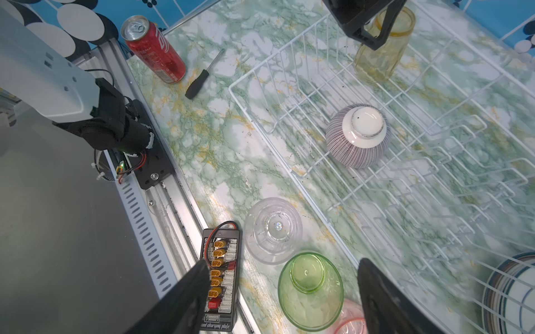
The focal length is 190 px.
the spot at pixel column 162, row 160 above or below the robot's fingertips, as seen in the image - above
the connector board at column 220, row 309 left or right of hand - left
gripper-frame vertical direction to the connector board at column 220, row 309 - down
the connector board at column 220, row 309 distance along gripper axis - 11 centimeters
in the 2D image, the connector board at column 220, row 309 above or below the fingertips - below
